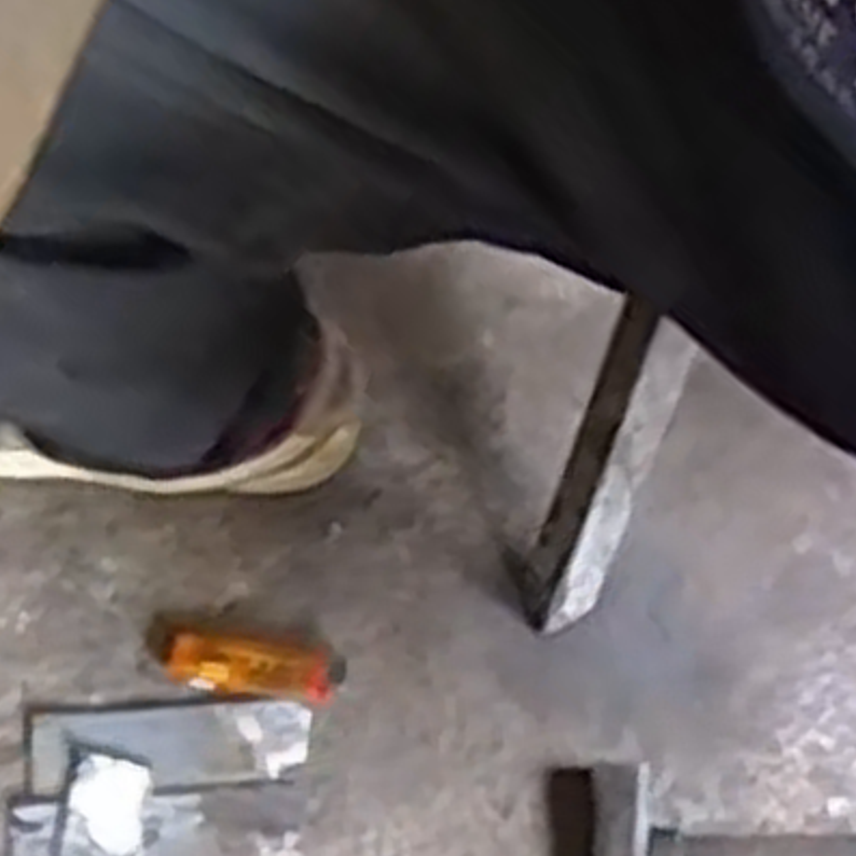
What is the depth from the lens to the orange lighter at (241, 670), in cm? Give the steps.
Opposite edges: (160, 656), (343, 675)
Actual size parallel to the image plane ~ 8.3 cm
Size in pixels = sqrt((343 - 160)**2 + (675 - 656)**2) = 184 px
Focal length ~ 1720 px
Depth = focal length * actual size / size in pixels = 1720 * 8.3 / 184 = 77.6 cm
